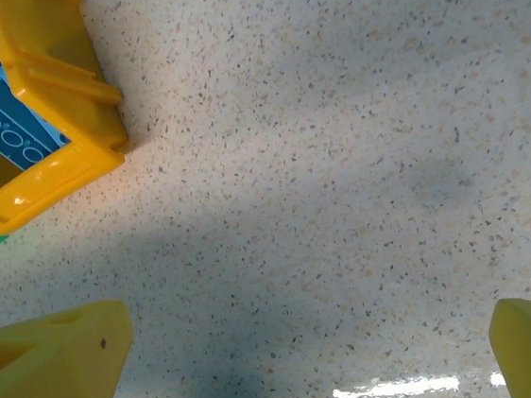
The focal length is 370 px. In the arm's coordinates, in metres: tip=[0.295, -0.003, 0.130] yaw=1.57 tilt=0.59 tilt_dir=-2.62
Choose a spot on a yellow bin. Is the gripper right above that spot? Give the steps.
Yellow bin: pixel (49, 62)
Where the gripper would land: (377, 251)
Error right in the picture ~ -0.183 m
Error up in the picture ~ 0.111 m
Picture right, in the arm's axes = (cos(yaw), sin(yaw)) = (cos(1.57), sin(1.57)) = (0.001, 1.000)
Picture up, in the arm's axes = (-sin(yaw), cos(yaw)) = (-1.000, 0.001)
Move = error right * picture right + error up * picture up = -0.183 * (0.001, 1.000) + 0.111 * (-1.000, 0.001) = (-0.111, -0.183) m
Target = tip + move = (0.295, -0.003) + (-0.111, -0.183) = (0.184, -0.186) m
Length of the move = sqrt((-0.111)**2 + (-0.183)**2) = 0.214 m
Lined up (within 0.02 m)? 0.214 >= 0.02, so no
